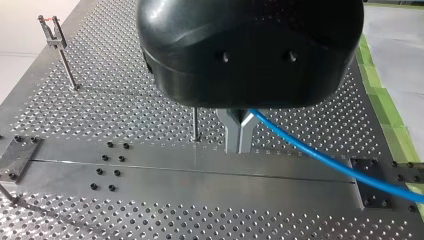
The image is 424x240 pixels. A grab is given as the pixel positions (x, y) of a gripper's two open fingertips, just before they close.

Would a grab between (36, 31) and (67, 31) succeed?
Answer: Yes

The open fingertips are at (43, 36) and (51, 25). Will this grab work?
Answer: Yes

